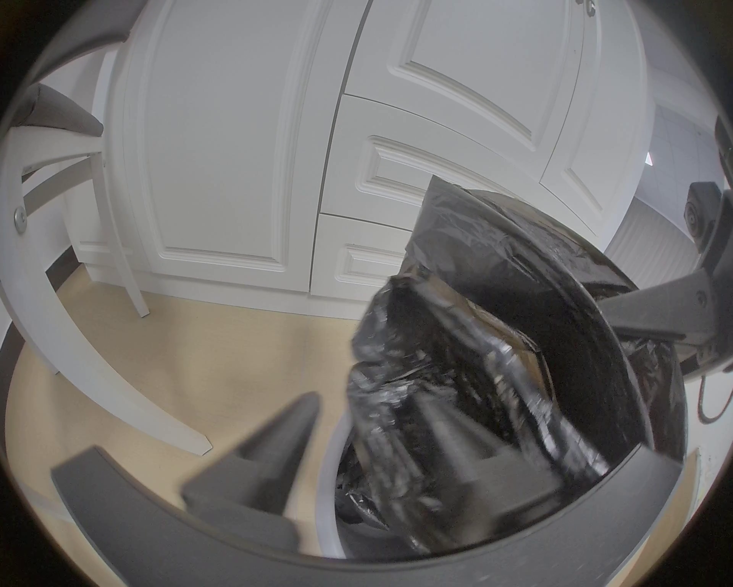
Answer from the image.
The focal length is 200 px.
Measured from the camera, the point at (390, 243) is 0.36 m away.
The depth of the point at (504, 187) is 0.29 m.
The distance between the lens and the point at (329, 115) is 0.21 m.
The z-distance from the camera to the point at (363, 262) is 0.38 m.
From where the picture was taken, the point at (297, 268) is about 0.37 m away.
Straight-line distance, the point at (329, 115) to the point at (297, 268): 0.27 m.
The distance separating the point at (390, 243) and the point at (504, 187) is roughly 0.25 m.
